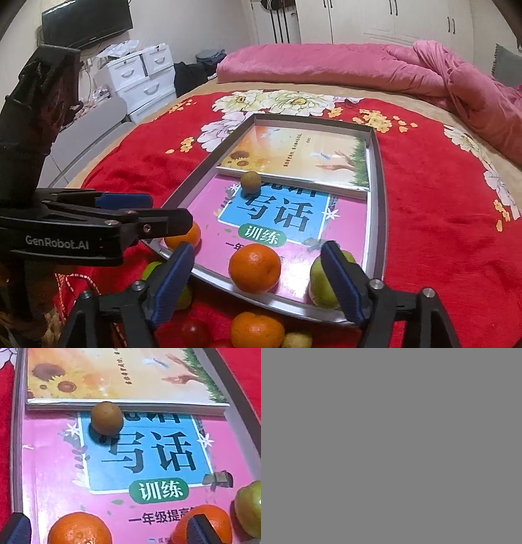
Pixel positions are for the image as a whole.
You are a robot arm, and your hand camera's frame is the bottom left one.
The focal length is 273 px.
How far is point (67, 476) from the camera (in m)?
0.19
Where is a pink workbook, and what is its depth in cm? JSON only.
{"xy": [64, 479], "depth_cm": 19.3}
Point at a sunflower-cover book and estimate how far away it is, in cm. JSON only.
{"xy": [116, 360], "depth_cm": 26.9}
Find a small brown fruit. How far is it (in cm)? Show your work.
Pixel: (107, 418)
Edges: (107, 401), (107, 436)
Span in pixels = 436 - 401 = 35 px
Real span ≈ 2.7 cm
Distance = focal length * real span / span in pixels = 273 * 2.7 / 35 = 21.1 cm
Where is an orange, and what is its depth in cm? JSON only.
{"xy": [79, 543], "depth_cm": 14.1}
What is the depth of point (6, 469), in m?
0.18
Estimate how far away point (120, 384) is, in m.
0.25
